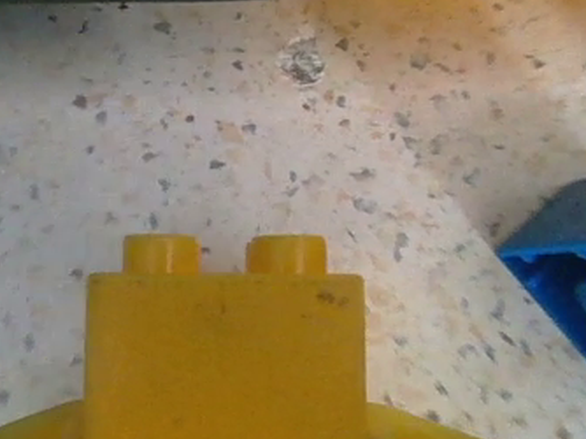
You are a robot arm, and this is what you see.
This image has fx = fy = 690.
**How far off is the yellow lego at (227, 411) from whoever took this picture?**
The camera is 7.9 cm from the yellow lego at (227, 411).

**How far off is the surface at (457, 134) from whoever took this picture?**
The camera is 12.6 cm from the surface at (457, 134).

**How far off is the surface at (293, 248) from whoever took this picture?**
The camera is 8.6 cm from the surface at (293, 248).

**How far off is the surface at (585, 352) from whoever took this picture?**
The camera is 12.4 cm from the surface at (585, 352).

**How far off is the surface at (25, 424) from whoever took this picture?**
The camera is 8.1 cm from the surface at (25, 424).

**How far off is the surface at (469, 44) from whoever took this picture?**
The camera is 12.8 cm from the surface at (469, 44).

